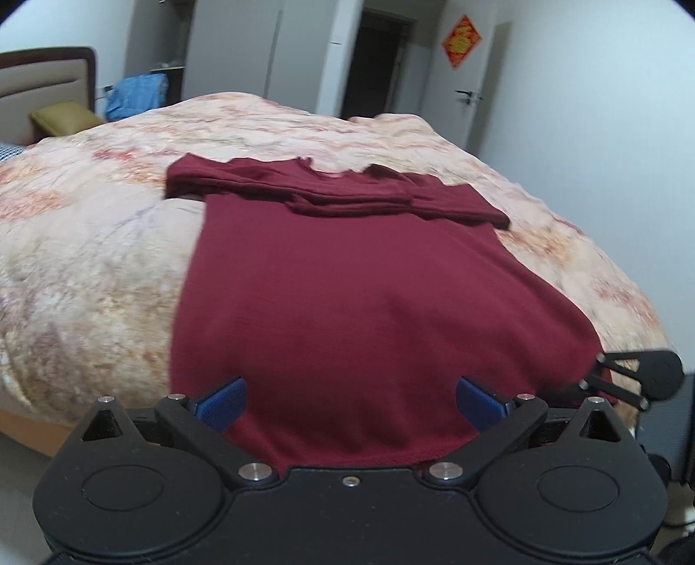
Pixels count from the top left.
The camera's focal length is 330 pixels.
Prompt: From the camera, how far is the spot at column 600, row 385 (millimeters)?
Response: About 209 mm

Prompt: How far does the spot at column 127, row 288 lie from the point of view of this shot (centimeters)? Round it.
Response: About 22 cm

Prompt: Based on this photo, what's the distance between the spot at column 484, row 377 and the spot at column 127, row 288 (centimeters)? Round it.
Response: About 30 cm

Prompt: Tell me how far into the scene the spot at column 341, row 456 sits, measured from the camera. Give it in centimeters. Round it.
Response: About 20 cm

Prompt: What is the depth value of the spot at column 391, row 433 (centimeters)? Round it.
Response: About 21 cm

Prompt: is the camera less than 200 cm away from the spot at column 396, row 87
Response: No

